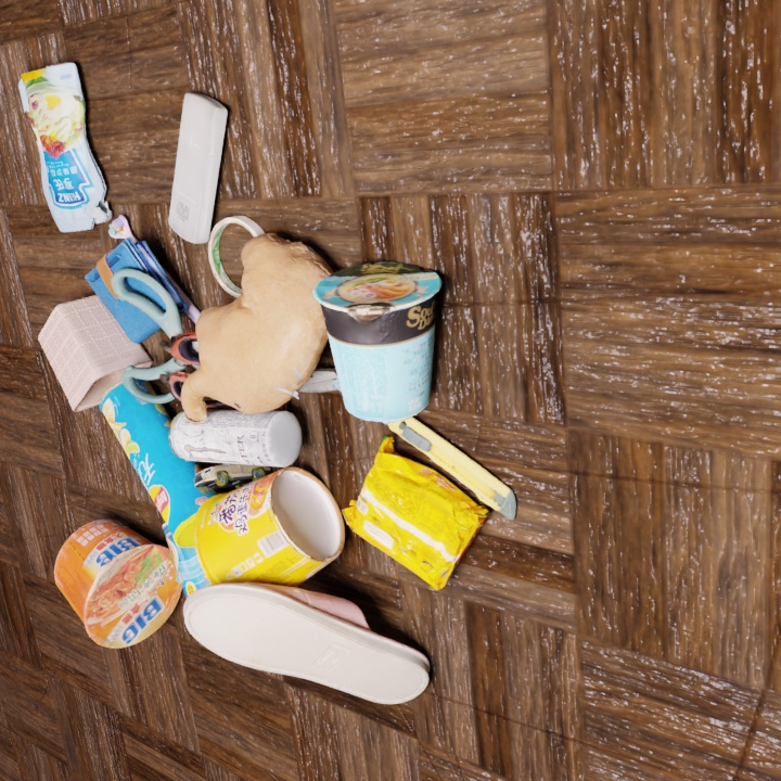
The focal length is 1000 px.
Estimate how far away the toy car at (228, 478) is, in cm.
110.7
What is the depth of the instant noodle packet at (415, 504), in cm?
96.6
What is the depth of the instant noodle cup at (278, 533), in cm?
105.7
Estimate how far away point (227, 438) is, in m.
1.03
